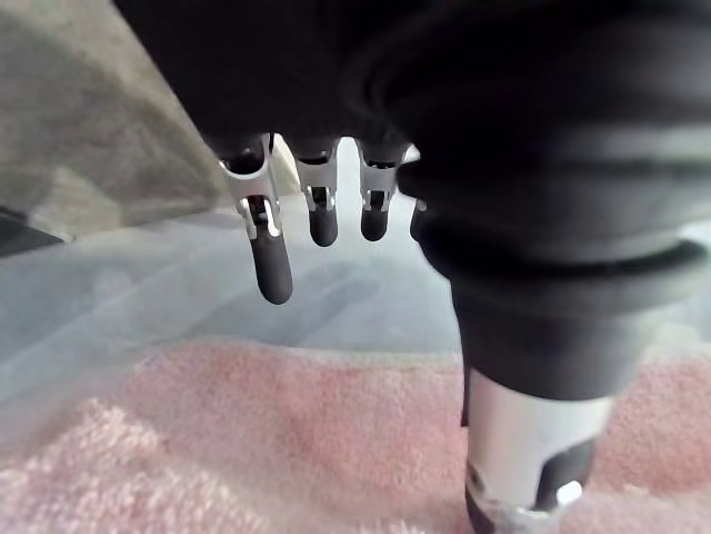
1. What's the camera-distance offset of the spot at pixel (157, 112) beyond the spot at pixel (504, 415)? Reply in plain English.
It's 0.081 m deeper.
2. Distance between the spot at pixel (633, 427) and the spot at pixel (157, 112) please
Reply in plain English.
roughly 0.238 m
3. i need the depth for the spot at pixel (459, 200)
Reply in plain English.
Close to 0.060 m.
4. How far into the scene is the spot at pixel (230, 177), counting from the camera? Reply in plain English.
Approximately 0.117 m.
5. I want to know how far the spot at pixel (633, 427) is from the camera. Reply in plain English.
Close to 0.125 m.
